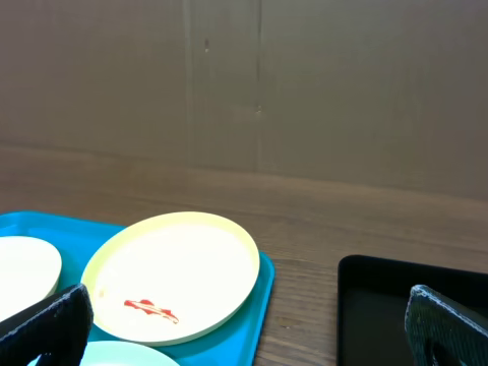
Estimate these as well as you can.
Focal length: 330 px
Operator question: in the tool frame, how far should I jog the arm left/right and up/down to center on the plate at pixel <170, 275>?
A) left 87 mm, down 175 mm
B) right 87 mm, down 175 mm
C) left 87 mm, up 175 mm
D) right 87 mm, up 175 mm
A)
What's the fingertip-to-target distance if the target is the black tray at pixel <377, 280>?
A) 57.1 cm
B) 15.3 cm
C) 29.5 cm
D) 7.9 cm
C)
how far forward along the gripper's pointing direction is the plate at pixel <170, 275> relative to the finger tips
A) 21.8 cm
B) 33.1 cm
A)
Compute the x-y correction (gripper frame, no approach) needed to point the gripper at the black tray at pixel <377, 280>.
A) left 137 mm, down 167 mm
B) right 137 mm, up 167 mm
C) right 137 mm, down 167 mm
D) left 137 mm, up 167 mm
C)
